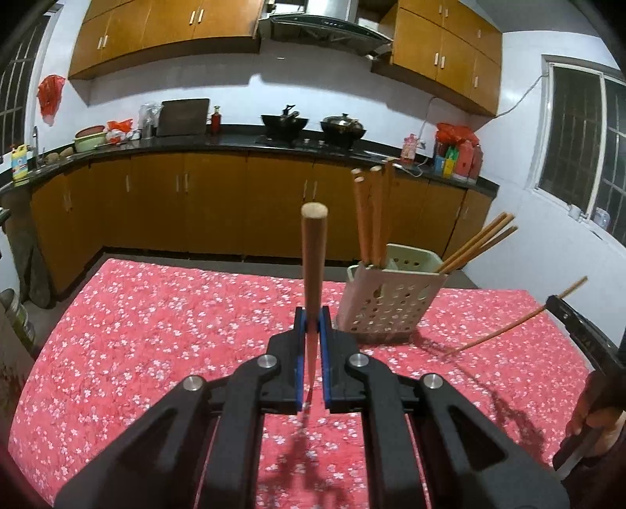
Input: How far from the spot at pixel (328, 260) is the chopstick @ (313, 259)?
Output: Estimated: 158 cm.
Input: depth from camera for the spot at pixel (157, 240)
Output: Roughly 136 cm from the viewpoint.
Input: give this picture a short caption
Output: gripper holding a wooden stick in a kitchen
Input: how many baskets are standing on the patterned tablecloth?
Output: there is one basket on the tablecloth.
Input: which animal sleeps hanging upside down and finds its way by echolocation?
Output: that would be a bat.
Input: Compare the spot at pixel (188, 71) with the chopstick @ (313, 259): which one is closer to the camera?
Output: The chopstick @ (313, 259).
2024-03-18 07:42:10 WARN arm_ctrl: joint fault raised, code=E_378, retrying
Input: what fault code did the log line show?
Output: the fault code was E_378.
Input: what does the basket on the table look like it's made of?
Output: light-coloured plastic
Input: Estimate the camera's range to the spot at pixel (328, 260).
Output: The camera is 165 cm from the spot at pixel (328, 260).
